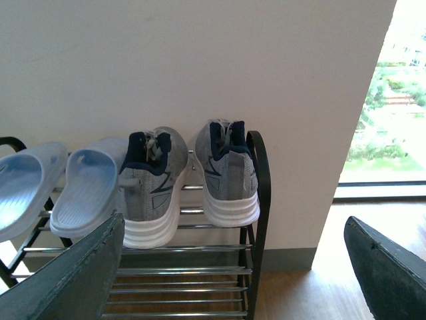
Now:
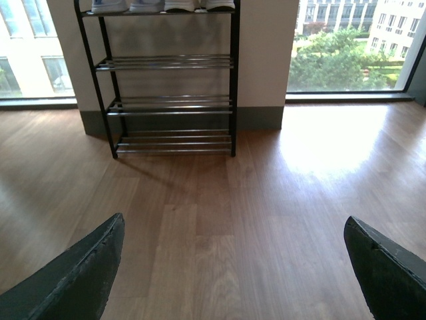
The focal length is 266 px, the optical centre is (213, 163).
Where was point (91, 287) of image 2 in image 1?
on the gripper
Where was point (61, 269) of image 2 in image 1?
on the gripper
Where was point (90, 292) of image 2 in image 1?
on the gripper
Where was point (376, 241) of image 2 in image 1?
on the gripper
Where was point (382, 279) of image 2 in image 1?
on the gripper
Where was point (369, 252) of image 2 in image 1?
on the gripper
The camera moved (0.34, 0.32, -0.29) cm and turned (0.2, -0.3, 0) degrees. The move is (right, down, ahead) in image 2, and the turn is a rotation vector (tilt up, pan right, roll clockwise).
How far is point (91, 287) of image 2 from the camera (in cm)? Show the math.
Same point in image 1: it moves with the camera, so can't triangulate
Estimated depth: about 7.7 cm
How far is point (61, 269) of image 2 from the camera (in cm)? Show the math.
Same point in image 1: it moves with the camera, so can't triangulate
Estimated depth: about 6.8 cm
